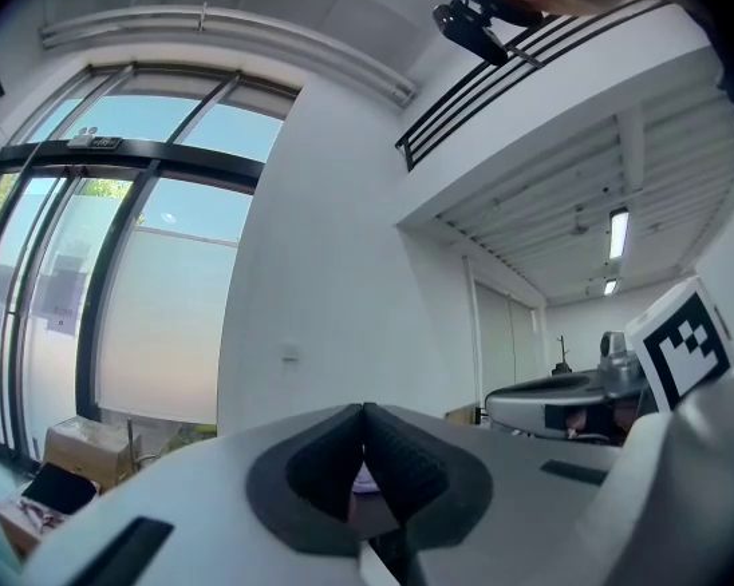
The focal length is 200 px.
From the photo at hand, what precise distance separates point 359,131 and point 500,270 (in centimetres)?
284.3

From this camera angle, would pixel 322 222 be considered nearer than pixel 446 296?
Yes

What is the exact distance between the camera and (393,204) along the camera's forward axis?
6.113ft

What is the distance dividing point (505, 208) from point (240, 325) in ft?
8.091

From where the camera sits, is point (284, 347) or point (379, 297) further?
point (379, 297)

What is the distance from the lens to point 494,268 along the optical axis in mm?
2864

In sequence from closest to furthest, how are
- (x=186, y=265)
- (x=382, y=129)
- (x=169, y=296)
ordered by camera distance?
(x=169, y=296)
(x=186, y=265)
(x=382, y=129)

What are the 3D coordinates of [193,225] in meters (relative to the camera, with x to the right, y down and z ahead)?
(-1.210, -0.499, 1.116)

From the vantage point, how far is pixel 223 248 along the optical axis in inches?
47.13

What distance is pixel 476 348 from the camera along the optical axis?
2057mm

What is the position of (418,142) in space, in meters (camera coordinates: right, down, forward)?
(0.580, -1.673, 1.942)

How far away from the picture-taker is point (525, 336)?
3.601 meters

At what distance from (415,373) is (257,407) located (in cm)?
113.5

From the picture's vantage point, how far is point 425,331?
166.6cm

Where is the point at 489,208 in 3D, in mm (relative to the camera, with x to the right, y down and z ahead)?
(1250, -879, 1830)

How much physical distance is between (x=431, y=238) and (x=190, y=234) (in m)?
2.166

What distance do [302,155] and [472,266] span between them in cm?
231.7

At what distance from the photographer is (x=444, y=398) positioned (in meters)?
1.589

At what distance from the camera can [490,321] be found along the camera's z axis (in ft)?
9.001

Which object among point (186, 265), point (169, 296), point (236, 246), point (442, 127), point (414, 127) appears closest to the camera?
point (169, 296)

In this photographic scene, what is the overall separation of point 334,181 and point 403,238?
779 mm

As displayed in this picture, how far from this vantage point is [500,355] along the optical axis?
270.3 centimetres

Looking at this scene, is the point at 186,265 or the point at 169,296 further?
the point at 186,265
